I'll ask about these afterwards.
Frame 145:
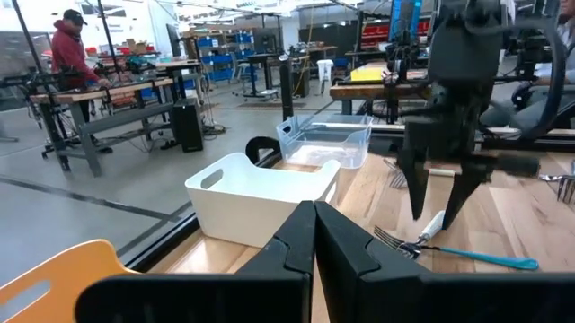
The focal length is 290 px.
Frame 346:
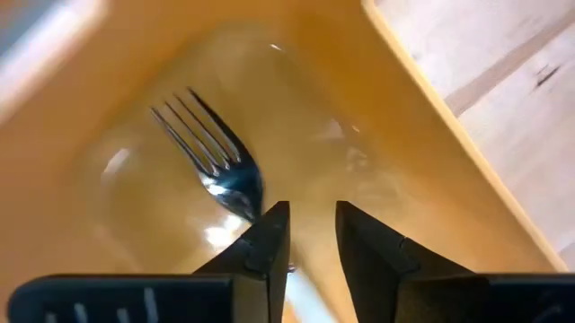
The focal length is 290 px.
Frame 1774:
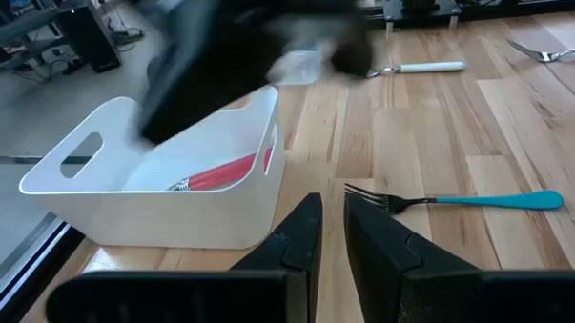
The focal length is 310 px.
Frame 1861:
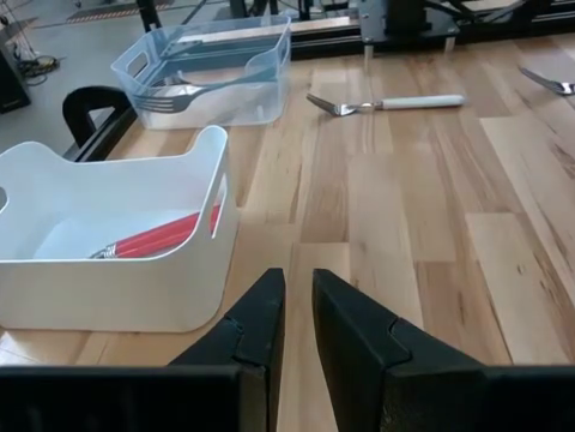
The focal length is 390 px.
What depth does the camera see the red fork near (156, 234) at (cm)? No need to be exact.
32 cm
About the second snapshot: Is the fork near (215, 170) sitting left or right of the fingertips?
left
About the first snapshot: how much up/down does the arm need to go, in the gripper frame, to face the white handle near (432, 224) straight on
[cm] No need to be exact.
down 16 cm
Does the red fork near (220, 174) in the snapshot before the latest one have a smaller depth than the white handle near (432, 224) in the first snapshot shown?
yes
